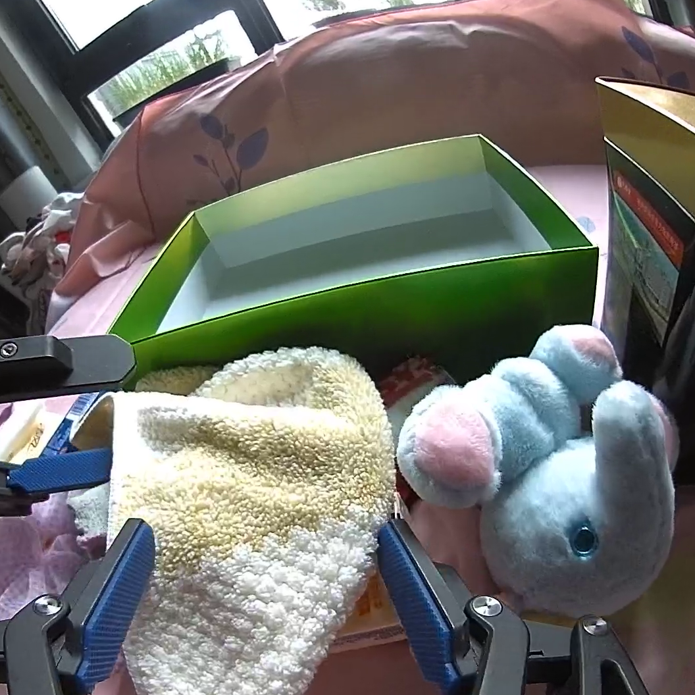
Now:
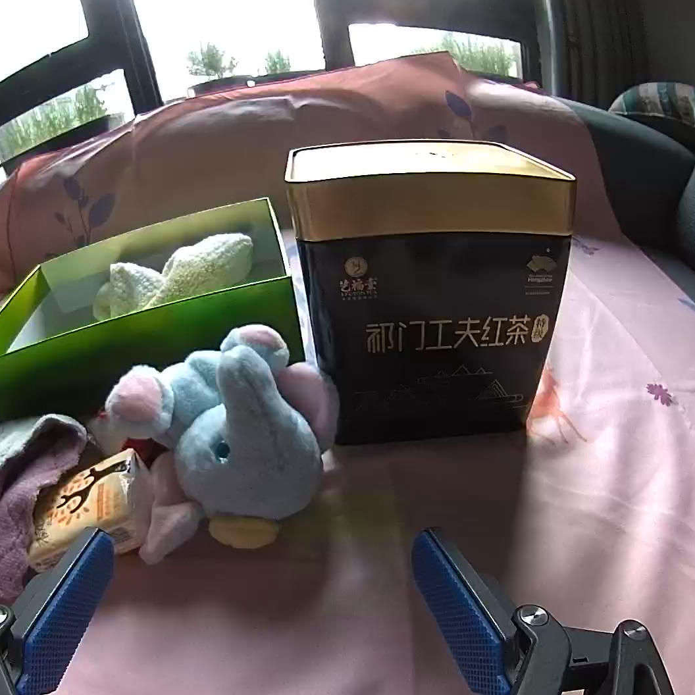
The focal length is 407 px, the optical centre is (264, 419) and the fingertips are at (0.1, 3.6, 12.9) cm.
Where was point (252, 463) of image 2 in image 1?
[627, 566]
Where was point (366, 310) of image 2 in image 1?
out of view
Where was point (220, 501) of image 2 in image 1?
[556, 602]
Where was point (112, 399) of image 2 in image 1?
[417, 449]
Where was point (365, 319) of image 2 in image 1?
out of view
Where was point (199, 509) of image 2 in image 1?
[517, 602]
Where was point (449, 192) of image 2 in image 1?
out of view
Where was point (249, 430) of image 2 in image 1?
[639, 522]
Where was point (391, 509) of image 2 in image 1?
[693, 579]
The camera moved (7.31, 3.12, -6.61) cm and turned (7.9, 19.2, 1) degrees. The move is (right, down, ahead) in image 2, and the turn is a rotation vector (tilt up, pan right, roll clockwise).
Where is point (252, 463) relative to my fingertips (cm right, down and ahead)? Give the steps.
In image 1: (627, 566)
Lens distortion: too large to triangulate
Depth by eye ≈ 15.8 cm
Right of the camera = (x − centre x) × depth ÷ focal length = (252 − 264) × 15.8 ÷ 407 = -0.5 cm
Down from the camera = (y − centre y) × depth ÷ focal length = (463 − 419) × 15.8 ÷ 407 = 1.7 cm
From the fingertips = (right, down, depth) − fingertips = (-0.5, 1.7, 15.8) − (0.1, 3.6, 12.9) = (-0.6, -1.9, 2.9) cm
Is that point where the fingertips would close? no
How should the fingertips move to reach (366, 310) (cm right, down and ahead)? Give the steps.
In image 1: out of view, so can't triangulate
Depth by eye ≈ 16.2 cm
Right of the camera ≈ 4.3 cm
Down from the camera ≈ -4.6 cm
From the fingertips = (right, down, depth) − fingertips = (4.3, -4.6, 16.2) − (0.1, 3.6, 12.9) = (4.2, -8.2, 3.3) cm
Is that point where the fingertips would close? no
